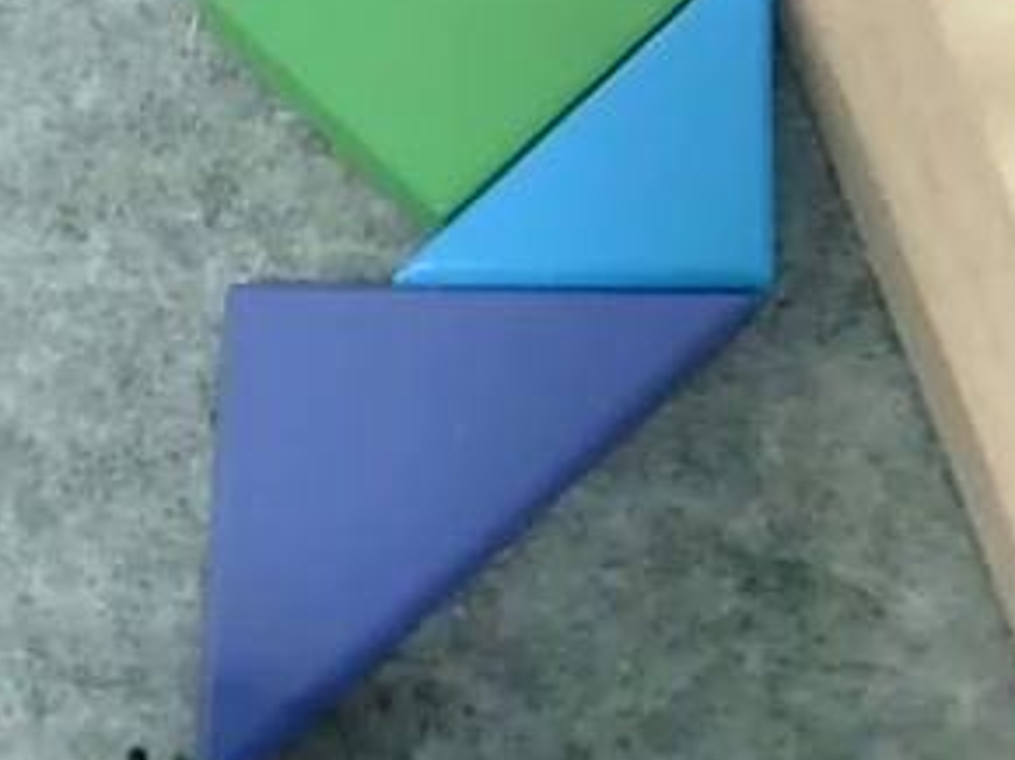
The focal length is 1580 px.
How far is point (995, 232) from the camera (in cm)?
13.6
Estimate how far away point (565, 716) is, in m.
0.141
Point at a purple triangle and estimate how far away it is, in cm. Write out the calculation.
Location: (400, 425)
Edge pixels: (256, 284), (496, 549)
Size in pixels = √((496 - 256)² + (549 - 284)²) = 358 px
Actual size ≈ 3.3 cm
Depth = focal length × actual size / size in pixels = 1580 × 3.3 / 358 = 14.6 cm
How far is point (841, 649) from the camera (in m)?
0.139
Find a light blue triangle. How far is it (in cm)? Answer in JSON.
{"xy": [642, 194], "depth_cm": 14.2}
